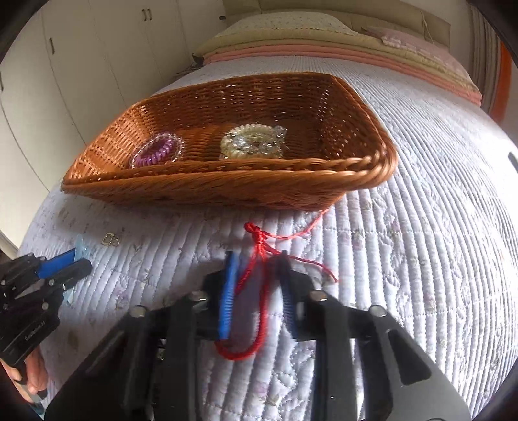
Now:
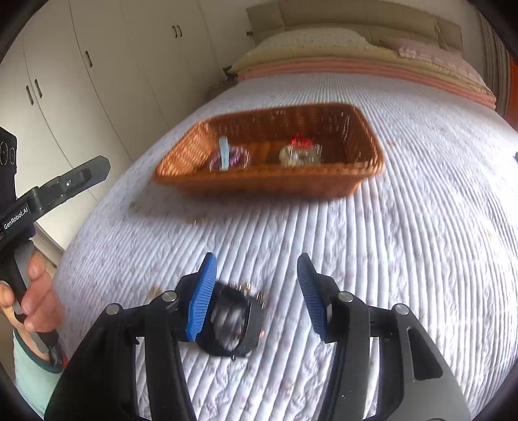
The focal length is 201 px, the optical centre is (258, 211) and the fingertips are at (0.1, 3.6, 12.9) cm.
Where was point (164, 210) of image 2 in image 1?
[84, 224]
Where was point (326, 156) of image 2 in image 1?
[293, 146]
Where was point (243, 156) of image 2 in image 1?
[176, 147]
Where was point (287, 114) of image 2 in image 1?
[241, 87]
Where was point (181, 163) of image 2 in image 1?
[101, 158]
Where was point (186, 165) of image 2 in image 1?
[109, 161]
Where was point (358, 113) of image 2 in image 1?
[342, 84]
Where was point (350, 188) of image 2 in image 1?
[333, 196]
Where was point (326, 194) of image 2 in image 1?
[291, 205]
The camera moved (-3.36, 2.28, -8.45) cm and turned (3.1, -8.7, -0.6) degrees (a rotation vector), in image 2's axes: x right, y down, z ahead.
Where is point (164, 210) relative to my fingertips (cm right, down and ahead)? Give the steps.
Same point in image 1: (84, 224)
Lens distortion: too large to triangulate
Estimated depth ≈ 28.5 cm
Right of the camera ≈ -14.5 cm
Down from the camera ≈ 0.0 cm
From the fingertips = (right, down, depth) - fingertips = (-14.5, 0.0, 28.5) - (0.1, 3.6, 12.9) = (-14.6, -3.6, 15.6) cm
Is that point where the fingertips would close? no
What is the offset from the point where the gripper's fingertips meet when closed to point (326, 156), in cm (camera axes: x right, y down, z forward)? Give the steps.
Same point in image 1: (293, 146)
Lens distortion: small
Corrected for the turn = (293, 146) rotated by (-3.1, 8.7, 0.6) degrees = (325, 156)
Shift in x = 325 - 326 = -1 px, too small to triangulate
Estimated depth ≈ 27.2 cm
Right of the camera ≈ 9.9 cm
Down from the camera ≈ -7.9 cm
From the fingertips = (right, down, depth) - fingertips = (9.9, -7.9, 27.2) - (0.1, 3.6, 12.9) = (9.8, -11.5, 14.3) cm
Is that point where the fingertips would close? no
